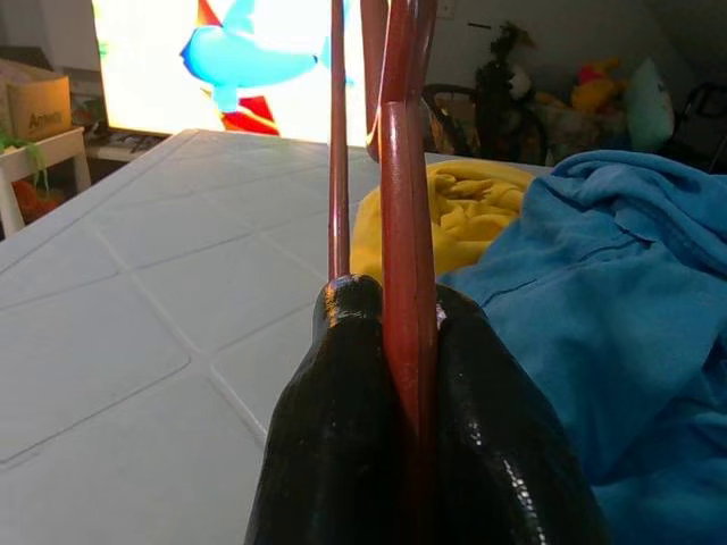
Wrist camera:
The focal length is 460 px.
Find the distance between the point at (206, 291) and the point at (68, 210). I need it in millimetres.
=> 182 mm
Of the point at (358, 371) and the point at (76, 218), which lies nearer to the camera?
=> The point at (358, 371)
Does the point at (206, 291) lie farther from the camera than the point at (141, 412)? (yes/no)
=> Yes
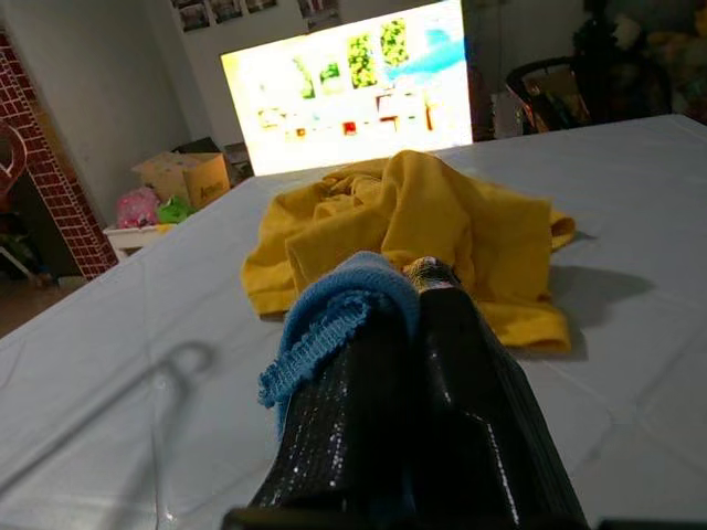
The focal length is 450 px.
Find the distance between the point at (526, 325) and the point at (563, 328). I need it in millimetres.
=> 20 mm
Of the point at (50, 509) and the point at (629, 460), which lies nearer to the camera?
=> The point at (629, 460)
Does the point at (563, 328) lie farther from the camera than the point at (512, 371)? (yes/no)
=> Yes
